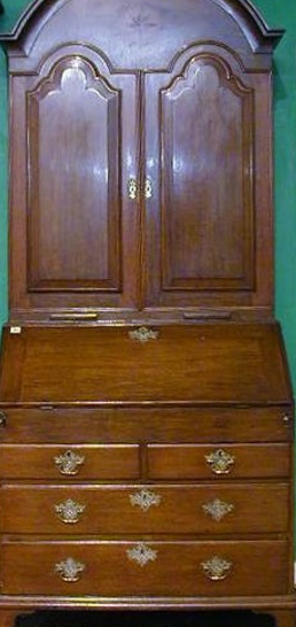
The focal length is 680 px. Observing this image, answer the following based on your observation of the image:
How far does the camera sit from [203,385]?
218 cm

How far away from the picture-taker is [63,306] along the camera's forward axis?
241 centimetres

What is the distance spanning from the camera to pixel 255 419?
6.97 ft

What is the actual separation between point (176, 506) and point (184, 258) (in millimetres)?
846

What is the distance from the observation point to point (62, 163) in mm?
2388

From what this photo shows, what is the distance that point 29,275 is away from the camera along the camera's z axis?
2.41 m

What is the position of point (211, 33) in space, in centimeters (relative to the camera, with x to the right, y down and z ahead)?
(23, -99, 237)

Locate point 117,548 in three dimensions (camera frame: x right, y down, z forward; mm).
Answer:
(-96, 737, 2145)

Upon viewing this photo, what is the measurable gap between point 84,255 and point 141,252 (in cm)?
20

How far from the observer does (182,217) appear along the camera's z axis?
240 centimetres

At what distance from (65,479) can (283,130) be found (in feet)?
4.93

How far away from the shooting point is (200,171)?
7.86ft

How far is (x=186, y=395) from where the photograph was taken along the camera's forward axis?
214 centimetres

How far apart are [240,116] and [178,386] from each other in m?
0.99

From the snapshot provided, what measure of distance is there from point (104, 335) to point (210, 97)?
0.92m

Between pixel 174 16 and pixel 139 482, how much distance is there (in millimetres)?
1602

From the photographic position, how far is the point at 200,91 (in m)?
2.38

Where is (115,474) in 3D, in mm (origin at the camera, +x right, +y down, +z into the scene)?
(-102, 503, 2126)
